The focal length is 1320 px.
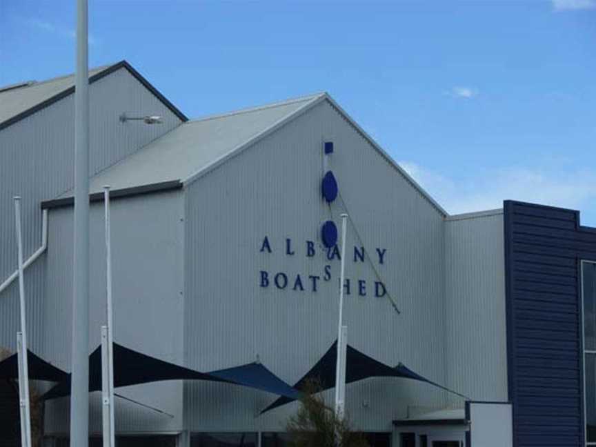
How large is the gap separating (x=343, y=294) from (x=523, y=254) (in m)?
5.09

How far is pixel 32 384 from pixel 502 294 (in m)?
12.5

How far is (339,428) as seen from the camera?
27.2m

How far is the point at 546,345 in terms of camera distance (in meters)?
35.2

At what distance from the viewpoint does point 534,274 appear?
35125mm

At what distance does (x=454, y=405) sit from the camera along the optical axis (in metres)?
36.0

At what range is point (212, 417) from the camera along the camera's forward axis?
1210 inches

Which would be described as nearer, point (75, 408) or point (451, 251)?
point (75, 408)

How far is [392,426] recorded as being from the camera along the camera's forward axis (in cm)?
3503

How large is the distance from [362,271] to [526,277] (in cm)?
437

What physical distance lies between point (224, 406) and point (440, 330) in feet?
26.4

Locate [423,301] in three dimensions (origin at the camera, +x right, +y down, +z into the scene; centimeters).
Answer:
(345, 214, 3628)

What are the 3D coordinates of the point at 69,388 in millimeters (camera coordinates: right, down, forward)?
(-5265, 3804, 30312)

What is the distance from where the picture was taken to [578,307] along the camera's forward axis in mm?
36125

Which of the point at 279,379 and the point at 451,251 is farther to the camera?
the point at 451,251

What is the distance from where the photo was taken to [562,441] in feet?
115

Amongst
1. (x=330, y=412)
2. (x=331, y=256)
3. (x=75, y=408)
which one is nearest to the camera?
(x=75, y=408)

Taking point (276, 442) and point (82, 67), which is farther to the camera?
point (276, 442)

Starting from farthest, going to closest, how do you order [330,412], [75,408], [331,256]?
[331,256]
[330,412]
[75,408]

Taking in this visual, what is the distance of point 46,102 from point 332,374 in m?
10.5

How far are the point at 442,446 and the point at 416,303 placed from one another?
4047 mm

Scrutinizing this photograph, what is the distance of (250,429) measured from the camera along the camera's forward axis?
31453mm

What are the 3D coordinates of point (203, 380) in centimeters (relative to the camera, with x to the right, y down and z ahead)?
(-219, 362, 3038)
